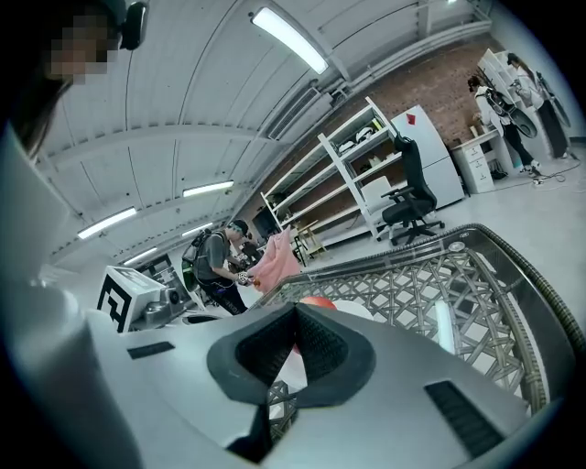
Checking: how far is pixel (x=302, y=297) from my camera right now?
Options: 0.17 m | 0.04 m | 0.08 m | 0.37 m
0.37 m
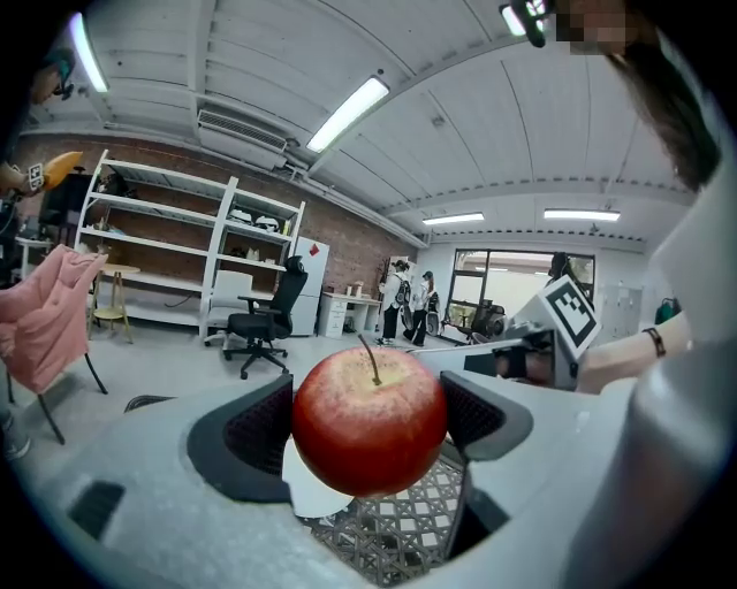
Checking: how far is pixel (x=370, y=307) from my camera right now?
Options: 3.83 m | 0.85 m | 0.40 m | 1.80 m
3.83 m
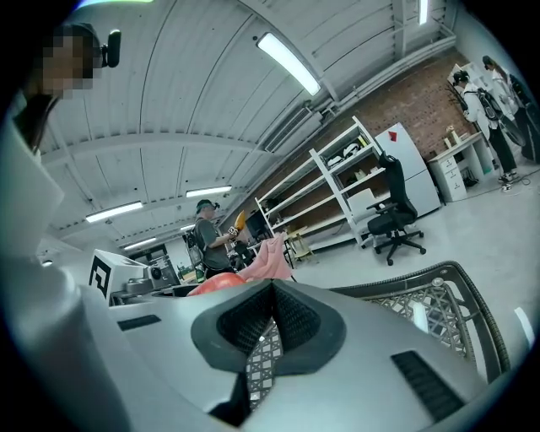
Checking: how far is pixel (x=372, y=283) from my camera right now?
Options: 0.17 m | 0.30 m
0.30 m
